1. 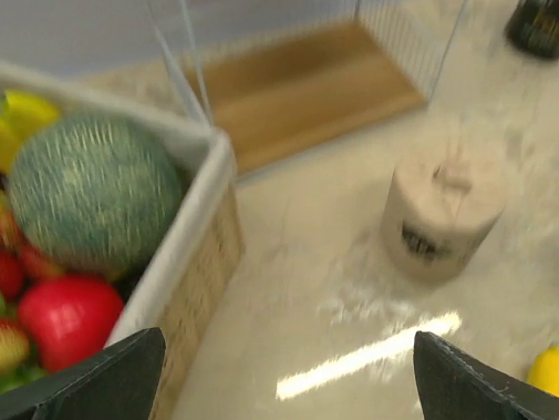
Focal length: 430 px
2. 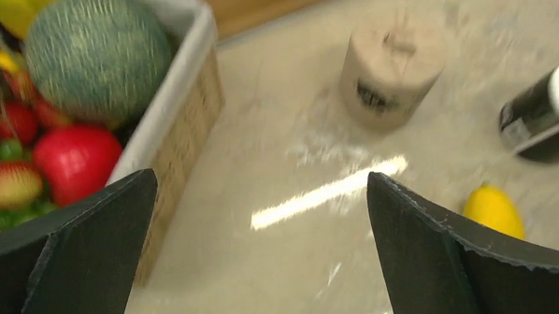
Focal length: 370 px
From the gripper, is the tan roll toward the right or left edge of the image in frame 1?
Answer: Right
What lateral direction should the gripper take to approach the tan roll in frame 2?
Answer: Right
